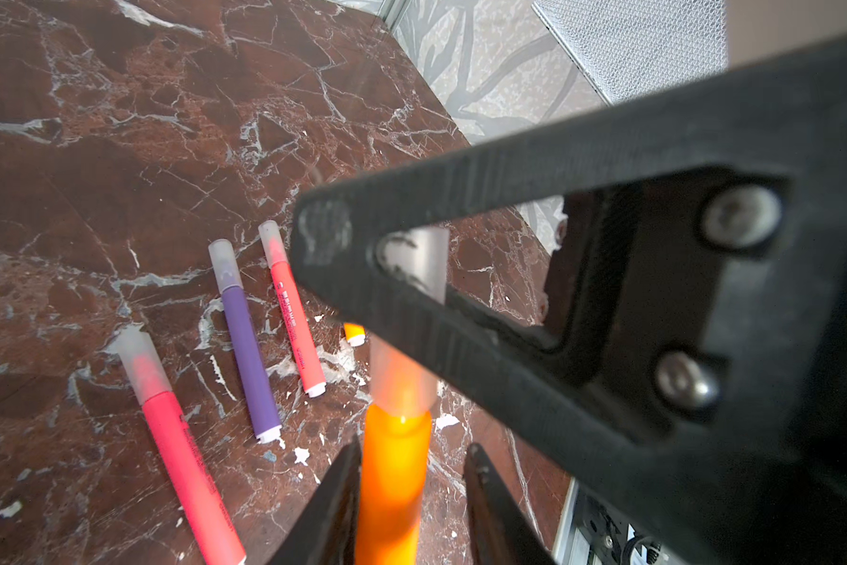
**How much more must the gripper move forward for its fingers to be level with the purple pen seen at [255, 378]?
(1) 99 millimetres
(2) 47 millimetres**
(1) 99 millimetres

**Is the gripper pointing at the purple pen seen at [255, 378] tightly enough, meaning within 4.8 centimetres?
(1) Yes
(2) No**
(2) No

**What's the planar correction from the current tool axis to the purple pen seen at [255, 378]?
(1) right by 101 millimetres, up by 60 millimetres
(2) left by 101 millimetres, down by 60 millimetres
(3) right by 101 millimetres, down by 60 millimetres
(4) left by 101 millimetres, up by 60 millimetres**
(2) left by 101 millimetres, down by 60 millimetres

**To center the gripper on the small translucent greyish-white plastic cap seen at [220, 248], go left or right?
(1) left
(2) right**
(1) left

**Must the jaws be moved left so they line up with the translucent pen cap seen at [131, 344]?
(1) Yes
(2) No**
(1) Yes

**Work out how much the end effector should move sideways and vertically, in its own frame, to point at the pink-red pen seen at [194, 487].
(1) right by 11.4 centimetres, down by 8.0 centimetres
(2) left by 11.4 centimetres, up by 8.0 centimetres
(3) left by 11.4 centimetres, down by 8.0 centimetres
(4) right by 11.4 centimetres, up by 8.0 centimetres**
(3) left by 11.4 centimetres, down by 8.0 centimetres

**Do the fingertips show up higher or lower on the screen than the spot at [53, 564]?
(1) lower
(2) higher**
(2) higher

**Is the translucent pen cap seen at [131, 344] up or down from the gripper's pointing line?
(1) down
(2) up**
(1) down

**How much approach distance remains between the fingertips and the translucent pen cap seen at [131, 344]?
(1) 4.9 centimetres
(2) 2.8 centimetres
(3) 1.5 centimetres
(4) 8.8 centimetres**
(4) 8.8 centimetres

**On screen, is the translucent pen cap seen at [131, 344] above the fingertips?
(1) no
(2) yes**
(2) yes

